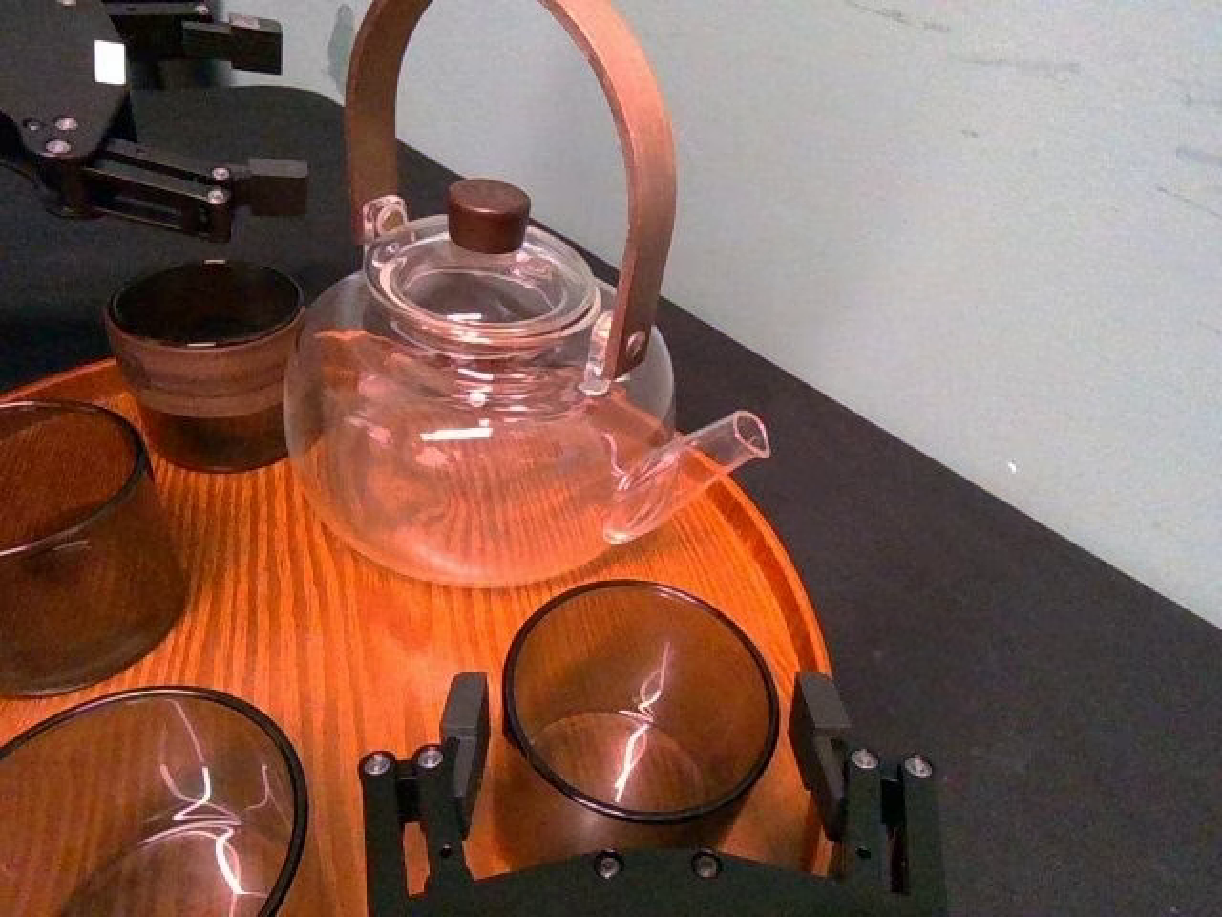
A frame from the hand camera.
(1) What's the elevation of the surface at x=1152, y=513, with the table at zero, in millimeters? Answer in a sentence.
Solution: Relative to the table, the height of the surface at x=1152, y=513 is 25 millimeters.
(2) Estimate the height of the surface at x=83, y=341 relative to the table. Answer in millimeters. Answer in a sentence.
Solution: The surface at x=83, y=341 is 0 millimeters above the table.
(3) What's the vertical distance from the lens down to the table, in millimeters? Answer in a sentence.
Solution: The camera is 210 millimeters above the table.
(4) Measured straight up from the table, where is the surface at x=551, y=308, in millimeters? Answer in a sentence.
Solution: Relative to the table, the height of the surface at x=551, y=308 is 96 millimeters.
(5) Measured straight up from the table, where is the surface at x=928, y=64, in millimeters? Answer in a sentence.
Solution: Relative to the table, the height of the surface at x=928, y=64 is 161 millimeters.
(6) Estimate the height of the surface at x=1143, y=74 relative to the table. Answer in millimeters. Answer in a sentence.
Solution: Measured up from the table, the surface at x=1143, y=74 is at 177 millimeters.
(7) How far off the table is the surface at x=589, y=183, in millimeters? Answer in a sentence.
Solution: Relative to the table, the height of the surface at x=589, y=183 is 40 millimeters.
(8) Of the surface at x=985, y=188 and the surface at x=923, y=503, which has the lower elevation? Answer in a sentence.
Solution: Of the surface at x=985, y=188 and the surface at x=923, y=503, the surface at x=923, y=503 is lower.
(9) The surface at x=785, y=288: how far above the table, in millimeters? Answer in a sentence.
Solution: Relative to the table, the height of the surface at x=785, y=288 is 38 millimeters.
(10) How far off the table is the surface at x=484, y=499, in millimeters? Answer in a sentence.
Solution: Measured up from the table, the surface at x=484, y=499 is at 50 millimeters.
